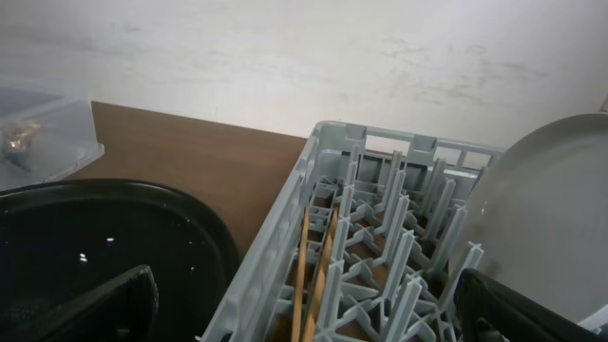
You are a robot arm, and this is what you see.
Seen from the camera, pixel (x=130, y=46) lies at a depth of 64.9 centimeters.
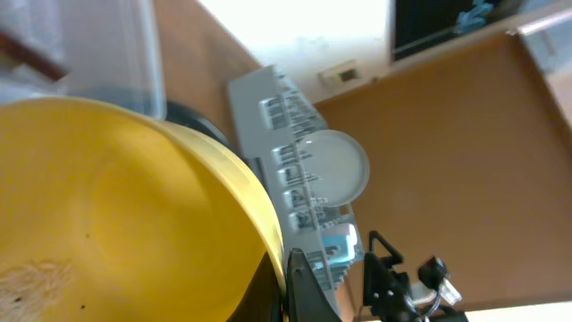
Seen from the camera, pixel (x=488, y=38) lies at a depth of 99.6 centimeters.
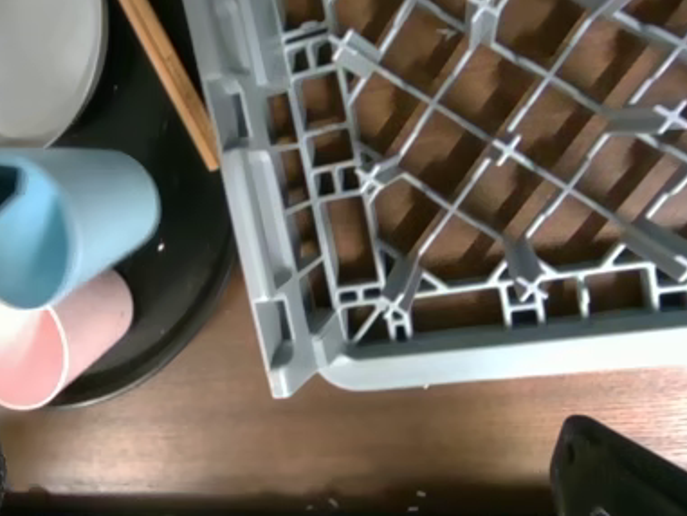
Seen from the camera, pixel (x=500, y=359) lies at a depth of 31.1 centimeters.
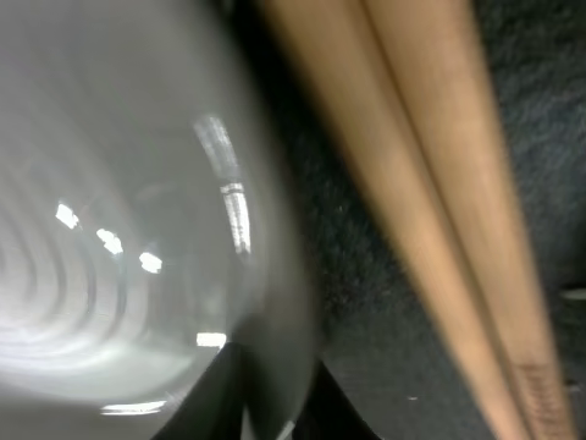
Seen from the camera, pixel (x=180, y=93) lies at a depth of 6.3 centimeters.
